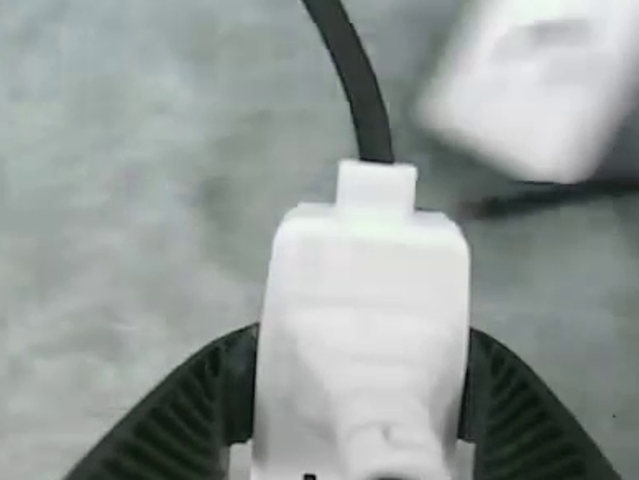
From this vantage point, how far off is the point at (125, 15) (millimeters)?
161
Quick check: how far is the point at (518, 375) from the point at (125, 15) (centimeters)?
11
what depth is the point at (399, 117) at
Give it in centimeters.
16
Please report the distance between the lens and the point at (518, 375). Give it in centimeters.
11
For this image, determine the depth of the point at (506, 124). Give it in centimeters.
13
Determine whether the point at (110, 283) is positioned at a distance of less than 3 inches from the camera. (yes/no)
No
